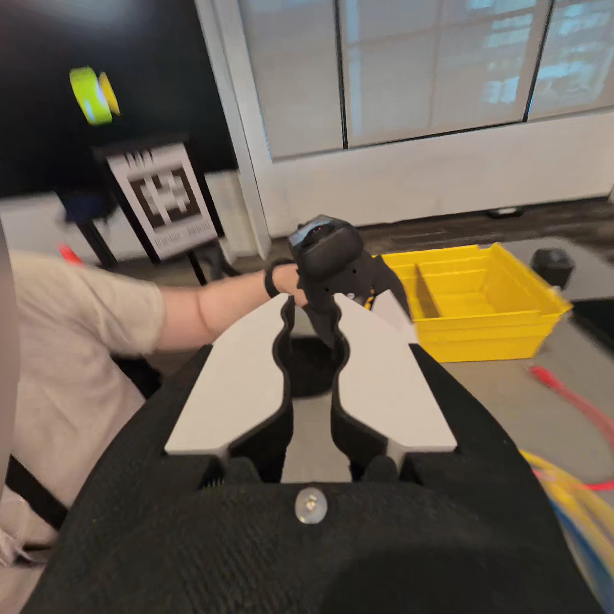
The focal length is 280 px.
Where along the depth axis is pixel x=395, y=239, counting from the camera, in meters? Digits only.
2.59
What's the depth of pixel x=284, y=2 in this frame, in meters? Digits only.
2.12
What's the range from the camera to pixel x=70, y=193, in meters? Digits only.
1.45
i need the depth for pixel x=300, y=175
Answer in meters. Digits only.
2.71
